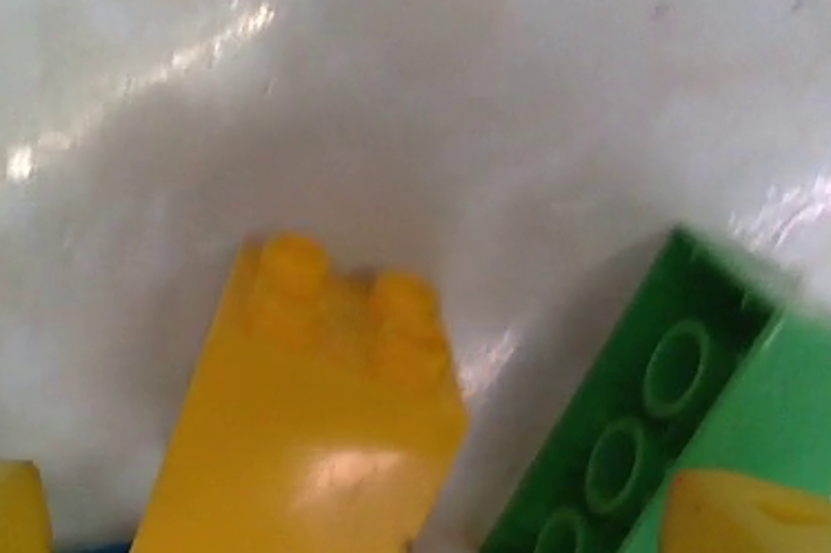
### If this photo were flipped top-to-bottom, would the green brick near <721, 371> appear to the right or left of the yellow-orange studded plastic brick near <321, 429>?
right

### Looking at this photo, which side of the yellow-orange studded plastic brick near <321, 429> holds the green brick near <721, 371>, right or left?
right

